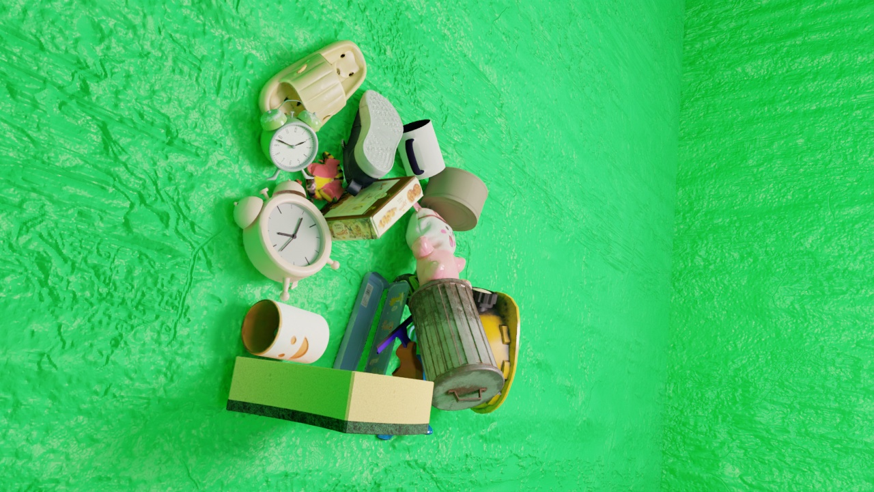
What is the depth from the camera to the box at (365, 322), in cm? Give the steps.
Edges: (380, 275), (353, 371)
Actual span across the view ≈ 17.9 cm
Span in the image = √((380 - 353)² + (371 - 275)²) = 100 px
Focal length ≈ 630 px
Distance = focal length × actual span / span in the image = 630 × 17.9 / 100 = 112.8 cm
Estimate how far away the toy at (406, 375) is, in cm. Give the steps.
Edges: (414, 345), (427, 434)
Actual span across the view ≈ 17.3 cm
Span in the image = √((427 - 414)² + (434 - 345)²) = 90 px
Distance = focal length × actual span / span in the image = 630 × 17.3 / 90 = 121.1 cm
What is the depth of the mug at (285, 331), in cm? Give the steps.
Edges: (242, 322), (327, 343)
Actual span across the view ≈ 13.3 cm
Span in the image = √((327 - 242)² + (343 - 322)²) = 88 px
Distance = focal length × actual span / span in the image = 630 × 13.3 / 88 = 95.2 cm
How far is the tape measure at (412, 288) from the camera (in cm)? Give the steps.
Edges: (393, 280), (408, 305)
Actual span across the view ≈ 5.5 cm
Span in the image = √((408 - 393)² + (305 - 280)²) = 29 px
Distance = focal length × actual span / span in the image = 630 × 5.5 / 29 = 119.5 cm
